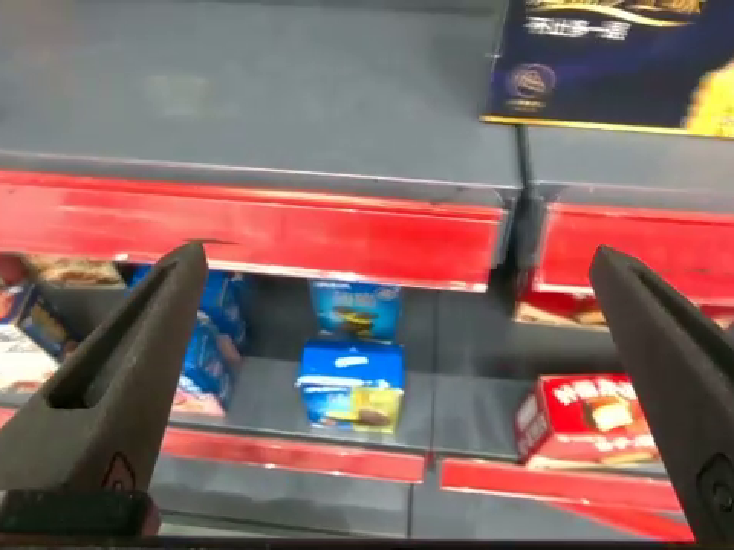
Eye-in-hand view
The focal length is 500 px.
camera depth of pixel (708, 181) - 9.3 inches.
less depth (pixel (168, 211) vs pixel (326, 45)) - Pixel (168, 211).
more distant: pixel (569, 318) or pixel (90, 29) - Pixel (569, 318).
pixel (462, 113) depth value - 10.4 inches.
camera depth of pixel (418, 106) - 10.5 inches.
